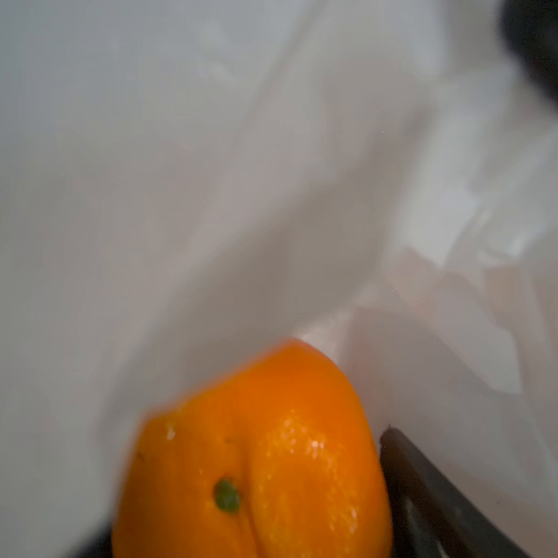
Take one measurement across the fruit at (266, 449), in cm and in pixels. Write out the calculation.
True size ≈ 5.8 cm
Edge pixels: (135, 449), (375, 449)
Size in the image = 375 - 135 = 240 px
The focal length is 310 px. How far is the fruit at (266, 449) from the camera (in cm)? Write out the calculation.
Distance from the camera = focal length × true size / size in the image = 310 × 5.8 / 240 = 7.5 cm
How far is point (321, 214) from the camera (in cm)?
13.0
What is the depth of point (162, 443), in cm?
7.5
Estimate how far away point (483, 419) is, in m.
0.11
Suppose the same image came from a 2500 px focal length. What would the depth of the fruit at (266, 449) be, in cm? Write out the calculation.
Distance from the camera = focal length × true size / size in the image = 2500 × 5.8 / 240 = 60.4 cm
